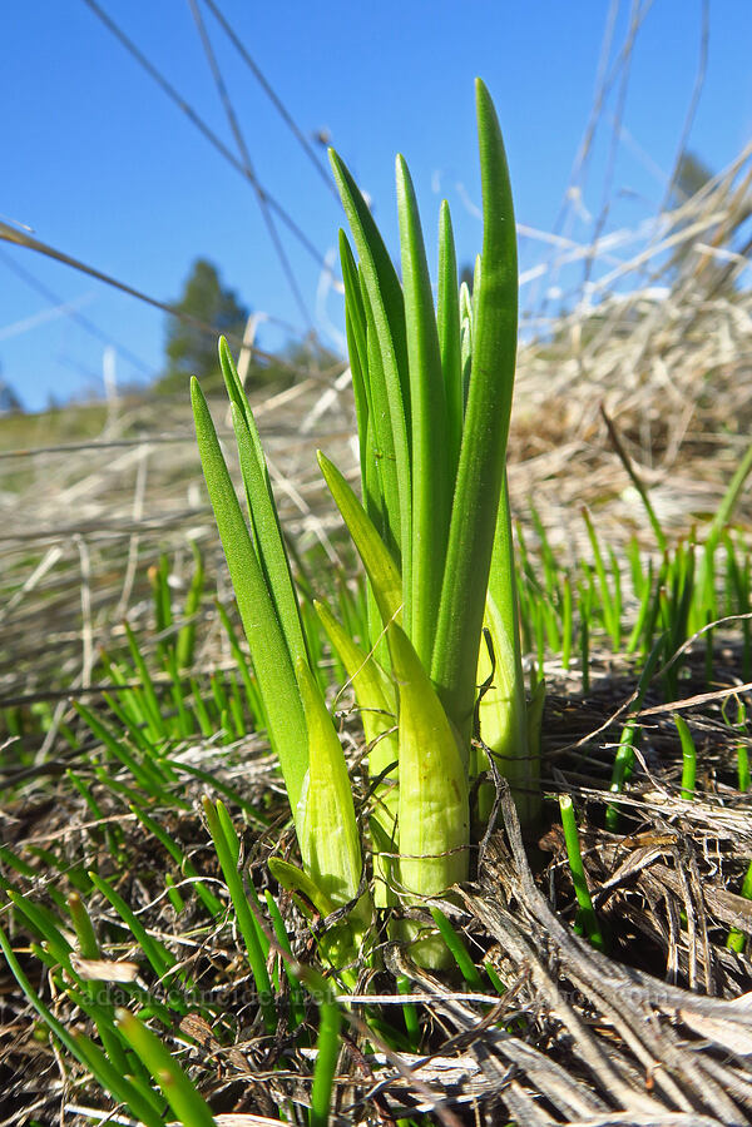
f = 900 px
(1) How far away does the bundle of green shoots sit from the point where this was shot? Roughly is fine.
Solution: 5 in
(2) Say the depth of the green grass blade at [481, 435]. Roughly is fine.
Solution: 5 in
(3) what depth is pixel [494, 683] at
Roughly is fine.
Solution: 6 in
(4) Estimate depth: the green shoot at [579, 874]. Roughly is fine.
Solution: 5 in
